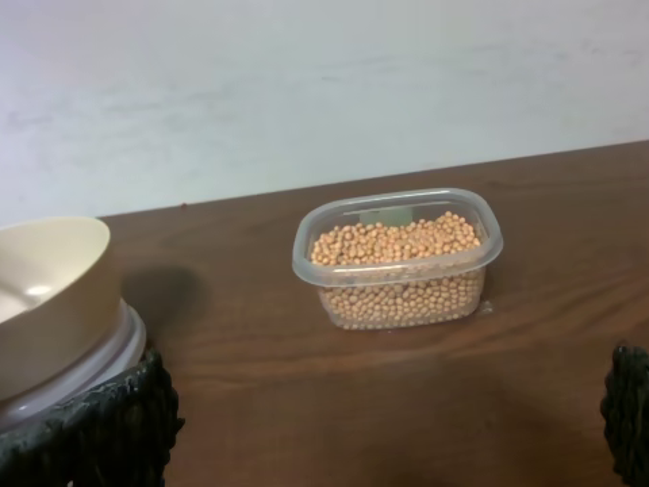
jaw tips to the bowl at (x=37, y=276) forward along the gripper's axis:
25.3 cm
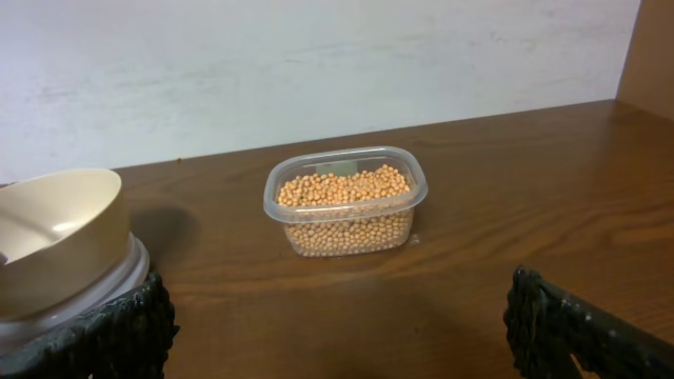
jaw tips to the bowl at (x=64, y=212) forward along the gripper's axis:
25.4 cm
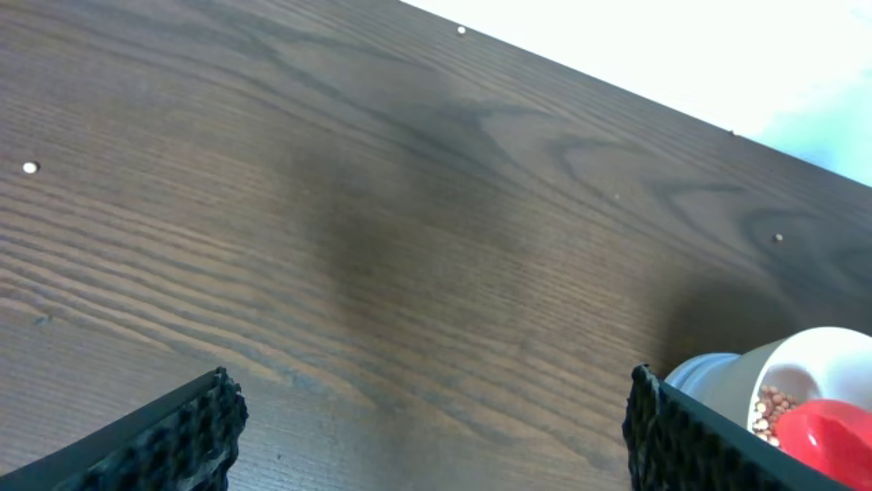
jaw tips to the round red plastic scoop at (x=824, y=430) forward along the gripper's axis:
12.3 cm
